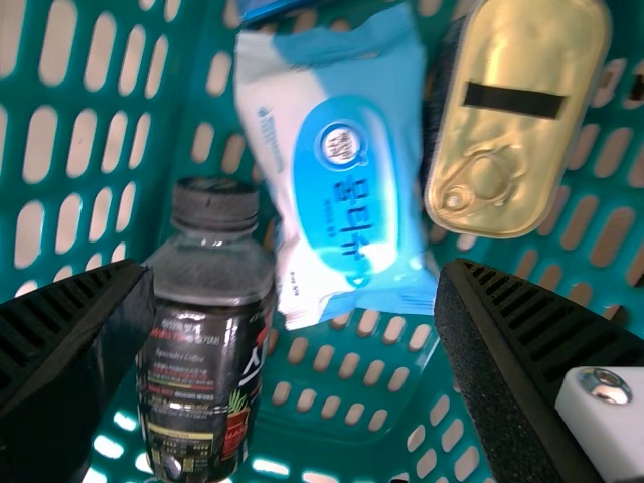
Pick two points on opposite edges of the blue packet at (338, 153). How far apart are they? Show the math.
Actual span ~ 13.3 cm
Edge pixels: (325, 29), (354, 306)
Span in the image = sqrt((354 - 325)**2 + (306 - 29)**2) = 279 px
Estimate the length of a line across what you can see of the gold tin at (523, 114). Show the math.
Actual span ~ 5.8 cm
Edge pixels: (447, 98), (578, 126)
Span in the image = sqrt((578 - 447)**2 + (126 - 98)**2) = 134 px
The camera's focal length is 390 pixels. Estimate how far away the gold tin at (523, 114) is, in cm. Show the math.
Distance from the camera = focal length * actual span / span in the image = 390 * 5.8 / 134 = 16.9 cm
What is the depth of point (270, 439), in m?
0.266
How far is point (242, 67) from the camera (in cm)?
17.0
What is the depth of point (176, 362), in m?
0.181
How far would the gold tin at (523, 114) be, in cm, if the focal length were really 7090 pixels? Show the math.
Distance from the camera = focal length * actual span / span in the image = 7090 * 5.8 / 134 = 306.9 cm
